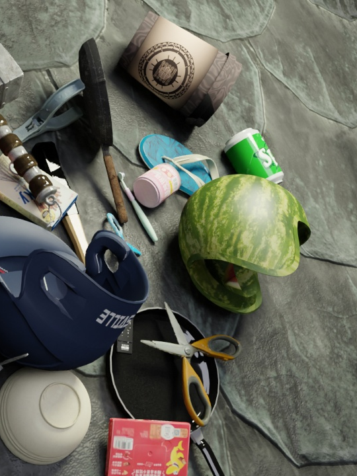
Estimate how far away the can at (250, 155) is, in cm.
137.1
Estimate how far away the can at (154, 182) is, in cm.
120.4
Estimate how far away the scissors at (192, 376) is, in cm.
107.1
